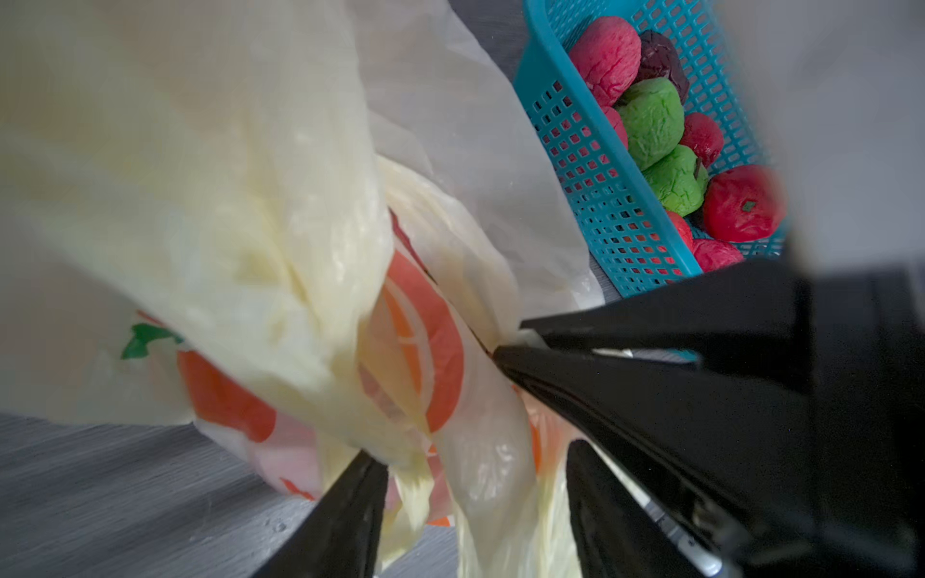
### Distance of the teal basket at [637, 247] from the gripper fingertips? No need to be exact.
9 inches

